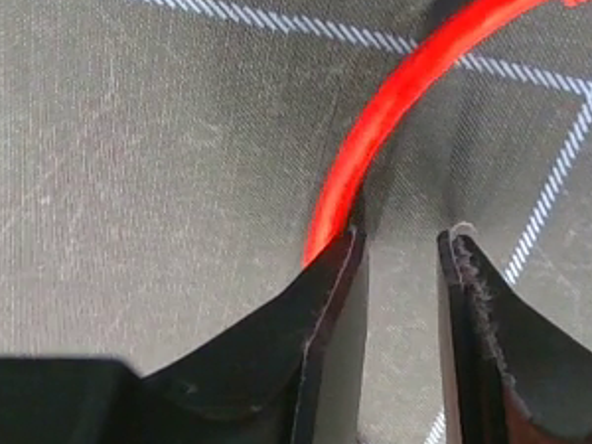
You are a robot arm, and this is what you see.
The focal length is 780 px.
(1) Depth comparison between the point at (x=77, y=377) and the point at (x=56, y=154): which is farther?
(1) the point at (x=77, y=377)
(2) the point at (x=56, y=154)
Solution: (2)
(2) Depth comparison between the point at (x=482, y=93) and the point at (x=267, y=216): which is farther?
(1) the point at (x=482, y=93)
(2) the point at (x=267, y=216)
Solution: (2)
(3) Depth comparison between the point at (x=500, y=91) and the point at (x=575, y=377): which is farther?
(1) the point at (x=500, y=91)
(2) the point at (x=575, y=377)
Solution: (1)
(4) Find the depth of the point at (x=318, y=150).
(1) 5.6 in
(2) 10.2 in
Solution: (1)
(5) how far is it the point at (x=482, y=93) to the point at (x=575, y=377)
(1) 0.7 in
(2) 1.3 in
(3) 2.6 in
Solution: (3)
